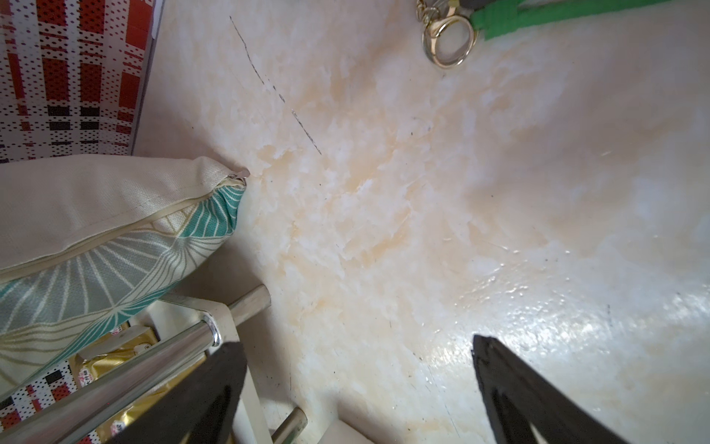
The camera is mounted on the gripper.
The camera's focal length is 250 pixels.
- Please report the distance between the lens and the spot at pixel <152, 205>.
- 22.5 centimetres
- Can you tell how far the chrome shelf leg at pixel <135, 376> is from the camera?
- 20.0 centimetres
- What's the depth of the teal-and-gold pillow at pixel <96, 230> in this frame?
- 19.3 centimetres
- Relative to the spot at pixel <638, 16>, how far back does the spot at pixel <433, 329> sit?
- 8.6 centimetres
- What's the depth of the green keychain at pixel <449, 42> in this frame?
- 13.6 centimetres
- Need to know the nearer one: the spot at pixel <429, 151> or the spot at pixel <75, 248>.
- the spot at pixel <429, 151>
- distance the teal-and-gold pillow at pixel <96, 230> and the green keychain at pixel <449, 42>
- 27.7 centimetres
